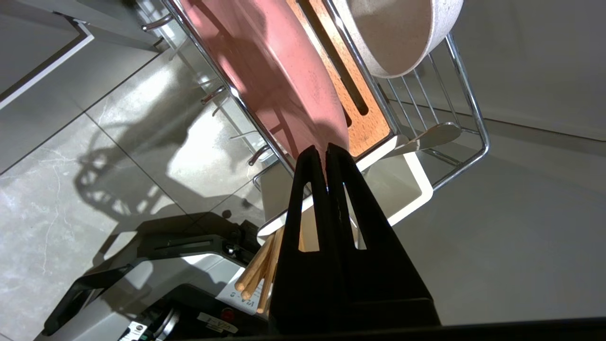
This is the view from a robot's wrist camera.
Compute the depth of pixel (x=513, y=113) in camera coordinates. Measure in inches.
16.4 inches
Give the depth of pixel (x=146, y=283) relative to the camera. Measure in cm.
63.6 centimetres
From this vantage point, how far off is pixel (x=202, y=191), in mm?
839 millimetres
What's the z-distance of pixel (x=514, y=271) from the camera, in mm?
264 millimetres
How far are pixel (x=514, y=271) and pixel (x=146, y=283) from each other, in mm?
644 millimetres
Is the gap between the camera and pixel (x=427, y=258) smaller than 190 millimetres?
no
